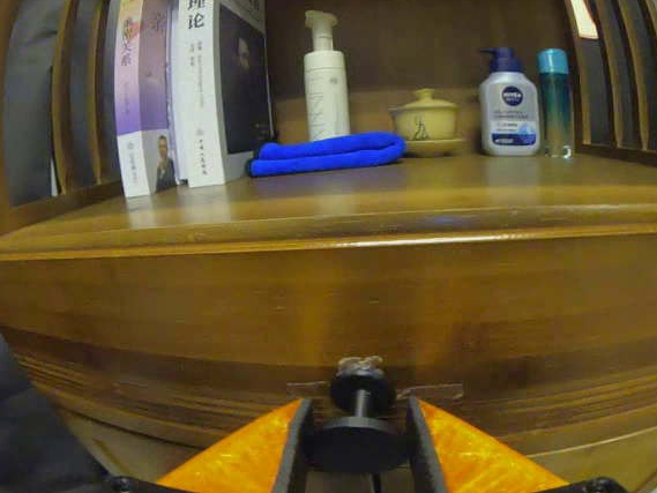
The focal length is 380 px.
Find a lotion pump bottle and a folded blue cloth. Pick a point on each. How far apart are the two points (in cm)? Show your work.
Lotion pump bottle: pixel (508, 106), depth ≈ 34.1 cm
Folded blue cloth: pixel (328, 154), depth ≈ 31.1 cm
Offset in the image plane ≈ 19.3 cm
Depth offset = 34.1 - 31.1 = 3.0 cm
Straight-line distance = sqrt(offset in the image plane^2 + depth offset^2) = sqrt(19.3^2 + 3.0^2) = 19.5 cm
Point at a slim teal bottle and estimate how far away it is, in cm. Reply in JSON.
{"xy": [554, 101], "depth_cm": 34.5}
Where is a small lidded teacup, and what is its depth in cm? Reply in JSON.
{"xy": [426, 119], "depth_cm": 35.1}
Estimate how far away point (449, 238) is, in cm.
13.5
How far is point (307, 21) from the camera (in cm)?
32.5
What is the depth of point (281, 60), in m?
0.417
